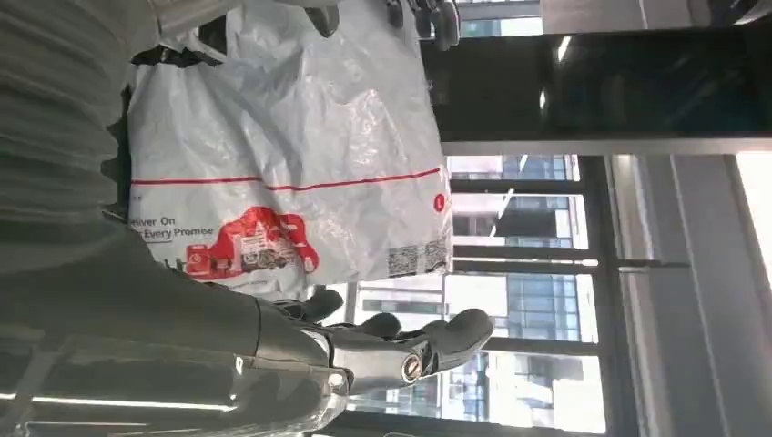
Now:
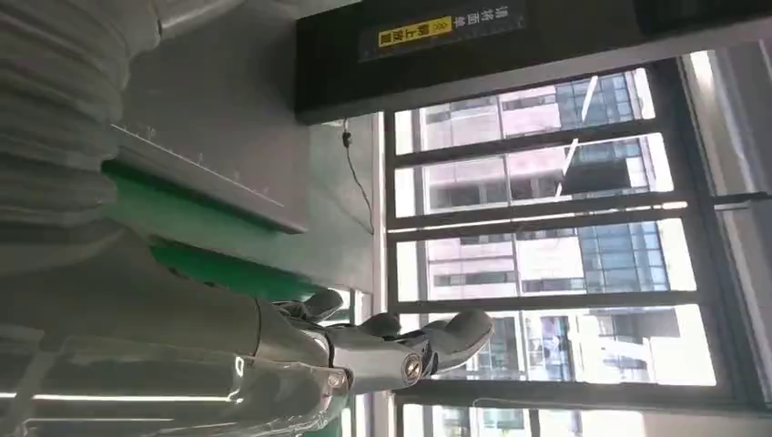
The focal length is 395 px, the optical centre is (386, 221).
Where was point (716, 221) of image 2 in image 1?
[619, 281]
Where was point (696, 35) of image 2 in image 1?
[587, 143]
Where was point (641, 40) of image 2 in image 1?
[542, 138]
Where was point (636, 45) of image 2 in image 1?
[538, 142]
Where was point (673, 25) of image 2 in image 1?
[569, 130]
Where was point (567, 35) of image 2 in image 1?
[481, 121]
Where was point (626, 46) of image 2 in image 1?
[530, 142]
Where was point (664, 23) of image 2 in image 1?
[562, 127]
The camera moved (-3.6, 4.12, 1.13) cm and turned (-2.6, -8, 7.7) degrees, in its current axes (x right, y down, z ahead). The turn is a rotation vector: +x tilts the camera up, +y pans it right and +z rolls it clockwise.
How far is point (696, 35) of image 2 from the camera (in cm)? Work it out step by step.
Same point in image 1: (587, 143)
Lens distortion: small
With the camera's turn undone = (587, 143) rotated by (2.6, 8, -7.7) degrees = (650, 84)
Parallax in y = 84 - 35 = 49 px
Pixels from centre = 84 - 221 = -137 px
Depth = (focal length × move down - pixels from centre × move ahead) / parallax = (395 × 4.12 - (-137) × 1.13) / 49 = (1627.4 - (-154.81)) / 49 = 1782.21 / 49 = 36.4 cm
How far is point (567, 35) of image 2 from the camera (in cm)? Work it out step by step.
Same point in image 1: (481, 121)
Lens distortion: small
With the camera's turn undone = (481, 121) rotated by (2.6, 8, -7.7) degrees = (527, 81)
Parallax in y = 81 - 35 = 46 px
Pixels from centre = 81 - 221 = -140 px
Depth = (focal length × move down - pixels from centre × move ahead) / parallax = (395 × 4.12 - (-140) × 1.13) / 46 = (1627.4 - (-158.2)) / 46 = 1785.6 / 46 = 38.8 cm
